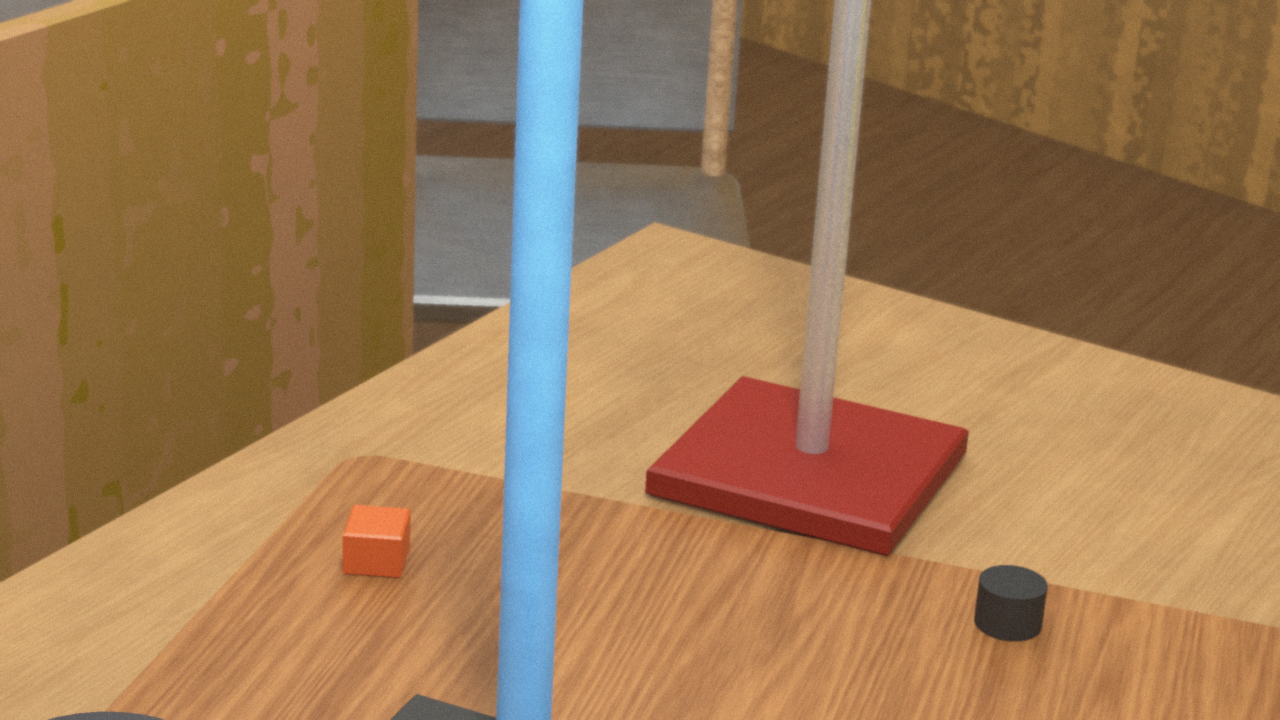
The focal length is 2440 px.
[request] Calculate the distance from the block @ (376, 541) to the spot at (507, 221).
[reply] 1688 mm.
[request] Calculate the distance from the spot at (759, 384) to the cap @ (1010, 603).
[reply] 219 mm.
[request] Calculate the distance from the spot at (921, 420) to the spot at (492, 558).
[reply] 227 mm.
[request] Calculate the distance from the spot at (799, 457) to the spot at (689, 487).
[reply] 55 mm.
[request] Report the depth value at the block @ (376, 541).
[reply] 996 mm.
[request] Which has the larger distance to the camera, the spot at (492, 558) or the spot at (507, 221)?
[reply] The spot at (507, 221).
